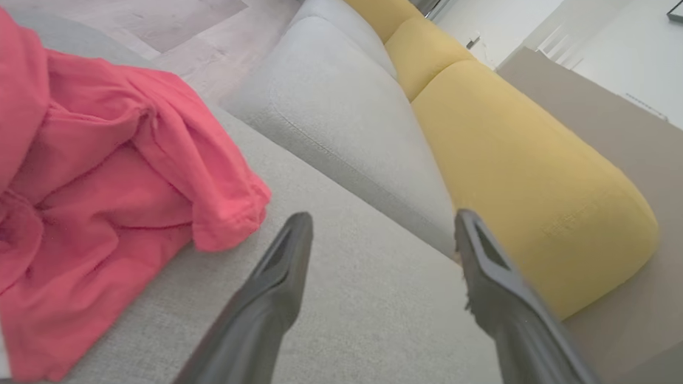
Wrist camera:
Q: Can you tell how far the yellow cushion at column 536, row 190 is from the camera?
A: Approximately 30.5 inches.
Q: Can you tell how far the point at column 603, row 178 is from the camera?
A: Approximately 27.3 inches.
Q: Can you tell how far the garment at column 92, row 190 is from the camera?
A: Approximately 7.7 inches.
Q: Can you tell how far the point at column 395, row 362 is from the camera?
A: Approximately 12.0 inches.
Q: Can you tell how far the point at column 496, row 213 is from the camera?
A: Approximately 32.8 inches.
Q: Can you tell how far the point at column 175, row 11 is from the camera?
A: Approximately 58.4 inches.
